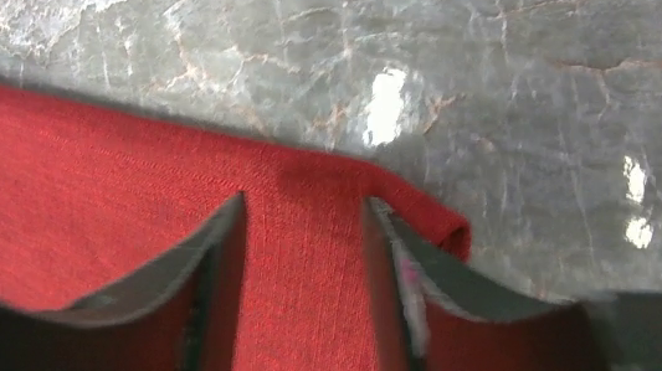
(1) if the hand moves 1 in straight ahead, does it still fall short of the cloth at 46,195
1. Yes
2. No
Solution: 1
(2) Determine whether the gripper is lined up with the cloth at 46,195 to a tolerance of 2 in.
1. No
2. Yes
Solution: 1
